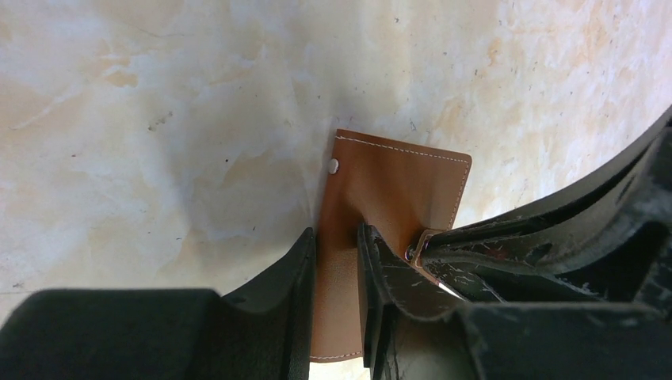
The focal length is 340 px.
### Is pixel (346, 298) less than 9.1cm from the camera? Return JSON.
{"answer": false}

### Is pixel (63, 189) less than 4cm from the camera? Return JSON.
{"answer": false}

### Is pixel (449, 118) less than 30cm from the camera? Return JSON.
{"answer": true}

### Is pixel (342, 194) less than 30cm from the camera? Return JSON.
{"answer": true}

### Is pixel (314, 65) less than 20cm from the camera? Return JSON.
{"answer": true}

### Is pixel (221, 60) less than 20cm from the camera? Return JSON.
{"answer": true}

